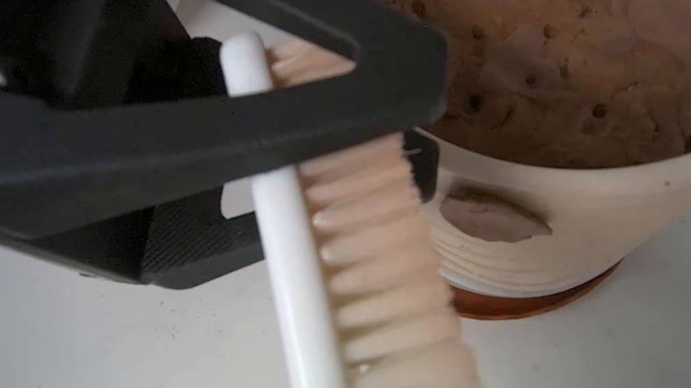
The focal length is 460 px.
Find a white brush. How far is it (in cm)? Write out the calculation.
Pixel: (382, 365)
Edges: (288, 370), (464, 345)
Size in pixels = √((464 − 288)² + (370 − 345)²) = 178 px
Actual size ≈ 2.9 cm
Depth = focal length × actual size / size in pixels = 460 × 2.9 / 178 = 7.5 cm
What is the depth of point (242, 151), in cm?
7.5
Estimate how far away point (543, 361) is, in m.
0.29
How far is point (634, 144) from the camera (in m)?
0.21
